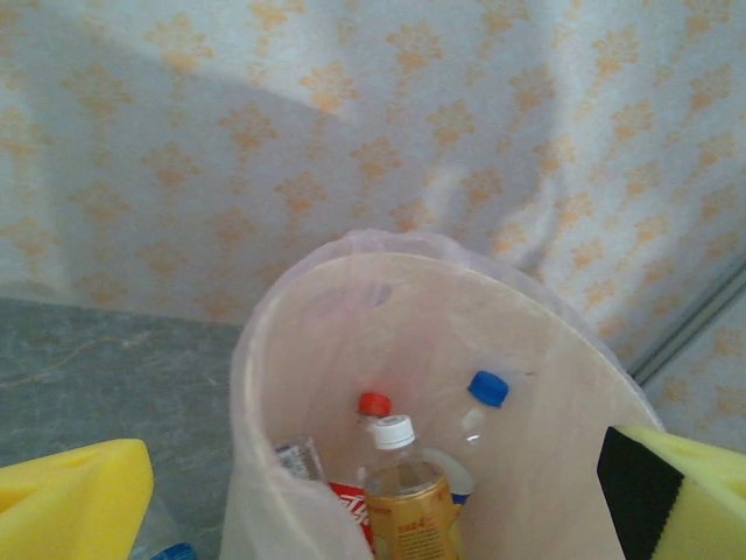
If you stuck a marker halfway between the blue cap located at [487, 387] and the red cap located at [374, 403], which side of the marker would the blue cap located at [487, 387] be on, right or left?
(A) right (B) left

A

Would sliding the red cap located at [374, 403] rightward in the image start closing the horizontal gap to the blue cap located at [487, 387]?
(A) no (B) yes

B

